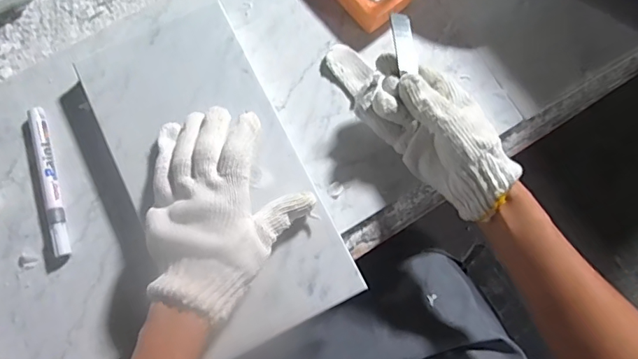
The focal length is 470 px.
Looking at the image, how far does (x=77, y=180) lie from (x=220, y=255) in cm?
18.5

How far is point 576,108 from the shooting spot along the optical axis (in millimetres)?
507

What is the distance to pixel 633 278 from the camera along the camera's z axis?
1318 mm

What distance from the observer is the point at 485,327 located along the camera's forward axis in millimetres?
503

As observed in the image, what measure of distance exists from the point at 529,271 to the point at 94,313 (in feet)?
1.23

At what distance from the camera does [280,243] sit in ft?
1.34

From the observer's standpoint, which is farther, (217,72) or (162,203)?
(217,72)

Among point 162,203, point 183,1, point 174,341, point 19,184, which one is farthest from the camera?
point 183,1

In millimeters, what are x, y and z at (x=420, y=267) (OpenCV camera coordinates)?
(108, 95, 526)

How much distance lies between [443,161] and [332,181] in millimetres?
102

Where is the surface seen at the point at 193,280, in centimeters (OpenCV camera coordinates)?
(-9.3, 7.3, 34.1)

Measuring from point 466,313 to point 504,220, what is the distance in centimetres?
14.9

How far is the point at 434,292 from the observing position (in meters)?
0.51

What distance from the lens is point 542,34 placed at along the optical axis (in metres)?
0.51

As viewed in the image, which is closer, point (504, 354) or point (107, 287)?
point (107, 287)

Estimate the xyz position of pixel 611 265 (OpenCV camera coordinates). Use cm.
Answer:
(77.4, 22.8, 133.8)

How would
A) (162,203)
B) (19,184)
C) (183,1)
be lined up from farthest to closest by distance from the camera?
(183,1) > (19,184) > (162,203)

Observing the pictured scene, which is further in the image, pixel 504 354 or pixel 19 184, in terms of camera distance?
pixel 504 354

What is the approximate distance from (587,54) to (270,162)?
1.159 feet

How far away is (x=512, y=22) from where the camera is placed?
0.50 metres

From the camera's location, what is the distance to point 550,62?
1.659ft

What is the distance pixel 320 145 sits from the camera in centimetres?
46.2

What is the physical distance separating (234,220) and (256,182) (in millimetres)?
66
